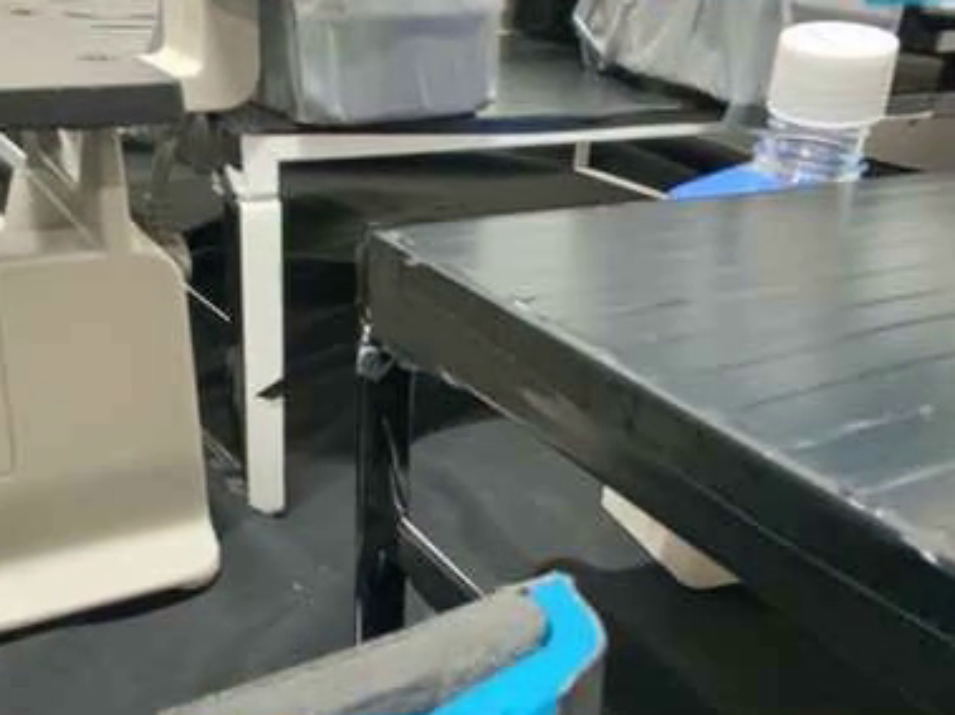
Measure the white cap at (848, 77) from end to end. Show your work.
Physical span ~ 3.8 cm
Opposite edges: (777, 63), (891, 86)
Apparent span = sqrt((891 - 777)**2 + (86 - 63)**2) = 116 px
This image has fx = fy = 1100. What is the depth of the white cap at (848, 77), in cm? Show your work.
Distance = focal length * physical span / apparent span = 1100 * 3.8 / 116 = 36.0 cm
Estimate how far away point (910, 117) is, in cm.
56.1
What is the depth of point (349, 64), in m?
0.387
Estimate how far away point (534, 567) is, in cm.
43.5
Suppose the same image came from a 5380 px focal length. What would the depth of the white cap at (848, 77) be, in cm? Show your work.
Distance = focal length * physical span / apparent span = 5380 * 3.8 / 116 = 176.2 cm
